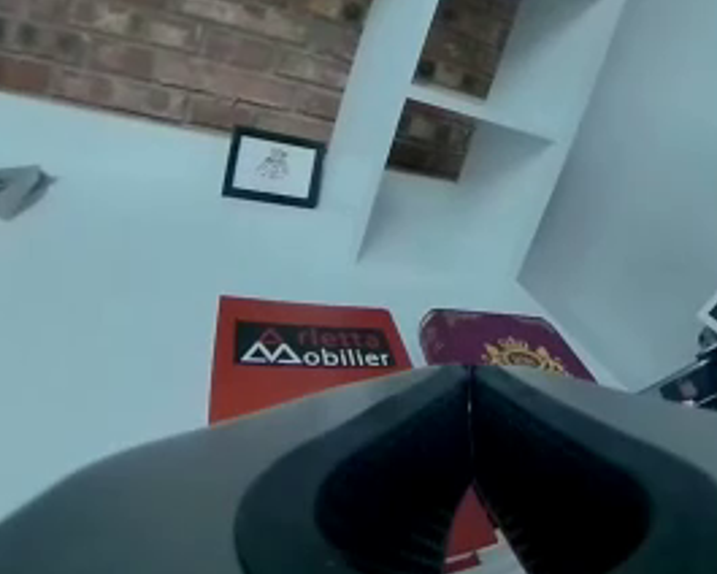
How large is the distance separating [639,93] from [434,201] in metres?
0.532

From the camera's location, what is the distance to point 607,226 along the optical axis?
80.5 cm

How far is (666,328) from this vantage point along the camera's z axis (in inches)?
26.87

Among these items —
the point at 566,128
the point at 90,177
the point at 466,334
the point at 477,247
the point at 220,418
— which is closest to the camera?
the point at 220,418

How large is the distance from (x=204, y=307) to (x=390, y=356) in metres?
0.198

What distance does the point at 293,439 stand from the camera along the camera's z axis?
82 millimetres

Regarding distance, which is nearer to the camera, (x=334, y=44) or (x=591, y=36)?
(x=591, y=36)

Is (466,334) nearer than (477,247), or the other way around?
(466,334)

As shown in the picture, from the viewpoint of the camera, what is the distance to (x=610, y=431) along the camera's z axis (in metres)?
0.070

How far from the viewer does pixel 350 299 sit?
0.512 metres

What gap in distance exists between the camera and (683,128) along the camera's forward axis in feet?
1.977

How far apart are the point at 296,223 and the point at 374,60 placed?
274 millimetres

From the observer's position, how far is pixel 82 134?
571 mm

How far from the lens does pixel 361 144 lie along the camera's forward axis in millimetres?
525

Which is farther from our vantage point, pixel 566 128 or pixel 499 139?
pixel 499 139

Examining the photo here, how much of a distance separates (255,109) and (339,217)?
0.280 meters

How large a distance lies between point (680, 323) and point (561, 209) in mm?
409

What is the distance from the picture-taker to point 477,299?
585 mm

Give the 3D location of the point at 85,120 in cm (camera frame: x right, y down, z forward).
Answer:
(-43.0, -22.4, 56.6)

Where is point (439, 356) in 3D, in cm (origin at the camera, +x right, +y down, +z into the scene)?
(7.8, 7.0, 40.9)

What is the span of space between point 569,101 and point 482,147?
8.35 inches

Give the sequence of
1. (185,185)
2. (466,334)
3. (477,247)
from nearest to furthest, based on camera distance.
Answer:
(466,334) < (185,185) < (477,247)

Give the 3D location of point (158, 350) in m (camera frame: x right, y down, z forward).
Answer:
(-0.178, 0.061, 0.376)
